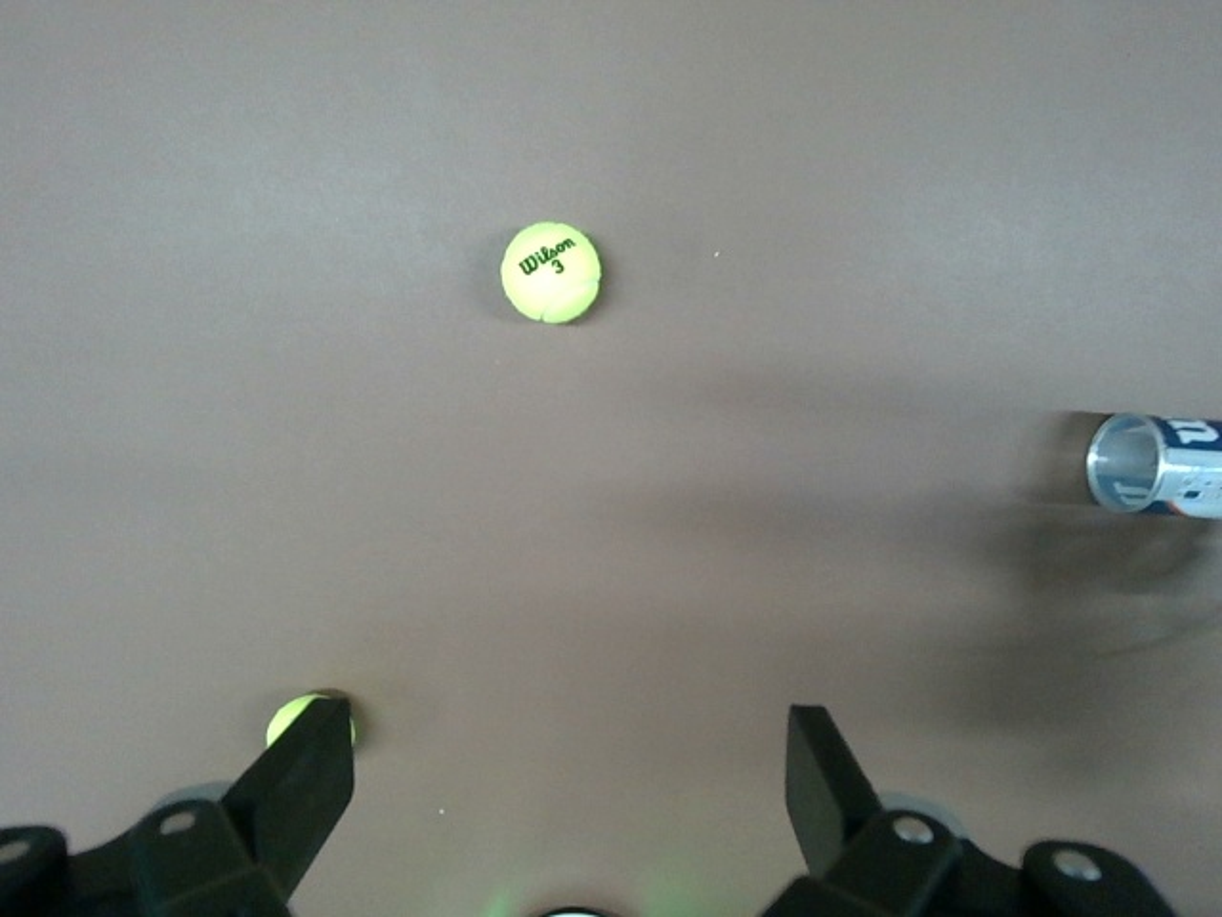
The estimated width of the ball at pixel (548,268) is 6.7 centimetres.
